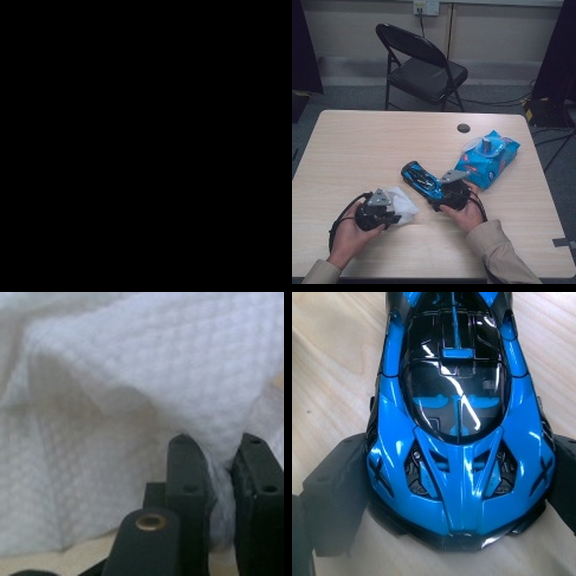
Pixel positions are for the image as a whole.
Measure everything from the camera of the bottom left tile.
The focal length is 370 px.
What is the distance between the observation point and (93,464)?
10.0 centimetres

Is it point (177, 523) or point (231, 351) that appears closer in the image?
point (177, 523)

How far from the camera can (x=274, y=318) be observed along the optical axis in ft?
0.282

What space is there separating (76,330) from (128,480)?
39 millimetres

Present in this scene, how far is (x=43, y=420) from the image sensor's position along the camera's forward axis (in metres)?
0.102

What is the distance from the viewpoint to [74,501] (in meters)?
0.098

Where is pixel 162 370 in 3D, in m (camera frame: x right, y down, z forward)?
(0.005, -0.015, 0.086)

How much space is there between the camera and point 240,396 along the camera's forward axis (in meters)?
0.085

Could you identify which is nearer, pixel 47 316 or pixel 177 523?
pixel 177 523

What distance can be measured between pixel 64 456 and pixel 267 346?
5.8 cm

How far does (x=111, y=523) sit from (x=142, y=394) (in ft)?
0.112

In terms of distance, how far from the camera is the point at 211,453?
0.087m

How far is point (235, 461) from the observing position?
0.085 metres

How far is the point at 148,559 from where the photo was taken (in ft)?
0.186

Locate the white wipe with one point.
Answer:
(98,398)

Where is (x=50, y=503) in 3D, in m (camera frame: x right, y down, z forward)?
(-0.023, 0.018, 0.097)

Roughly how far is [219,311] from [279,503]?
0.152 feet
